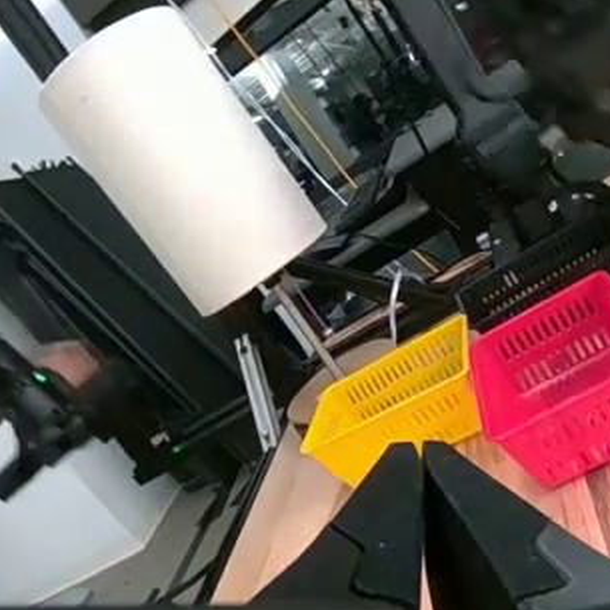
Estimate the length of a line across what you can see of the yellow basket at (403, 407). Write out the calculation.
Real size ~ 14.0 cm
Opposite edges: (312, 456), (469, 372)
Size in the image = sqrt((469 - 312)**2 + (456 - 372)**2) = 178 px
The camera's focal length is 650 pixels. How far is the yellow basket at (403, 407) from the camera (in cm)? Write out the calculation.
Depth = focal length * real size / size in the image = 650 * 14.0 / 178 = 51.1 cm
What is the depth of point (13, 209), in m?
2.912
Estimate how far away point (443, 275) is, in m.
0.874
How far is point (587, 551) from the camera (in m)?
0.069
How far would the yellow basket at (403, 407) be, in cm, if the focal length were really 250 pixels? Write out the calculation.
Depth = focal length * real size / size in the image = 250 * 14.0 / 178 = 19.7 cm
